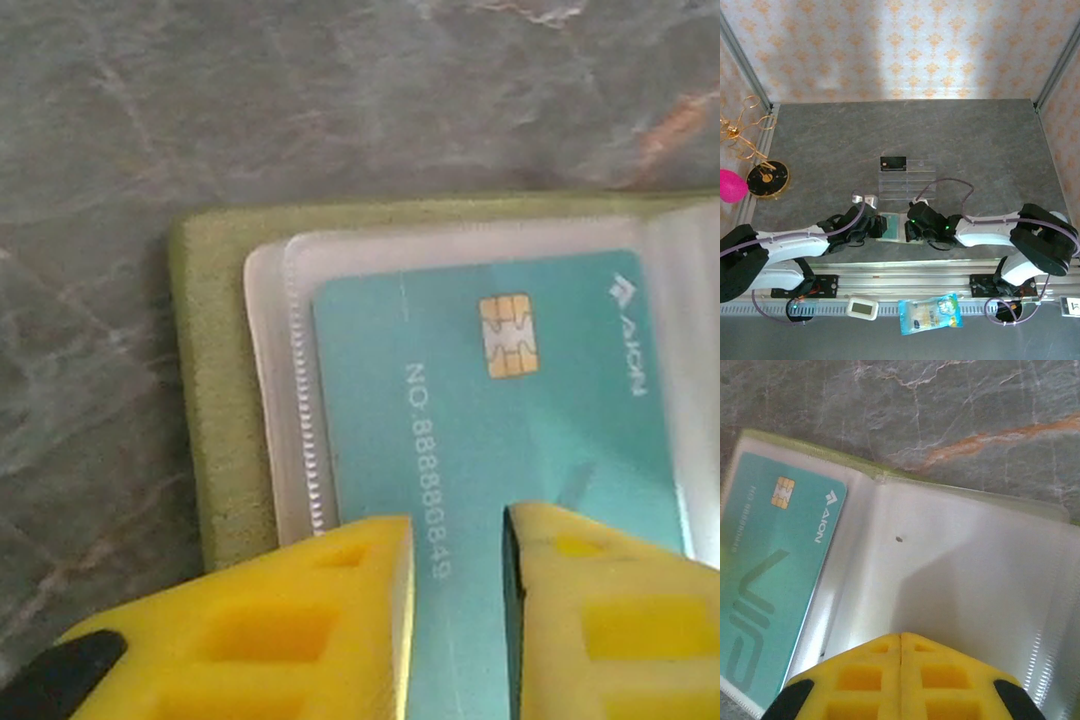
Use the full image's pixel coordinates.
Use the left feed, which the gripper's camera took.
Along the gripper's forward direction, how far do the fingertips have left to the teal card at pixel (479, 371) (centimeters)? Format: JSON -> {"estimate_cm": 2.4}
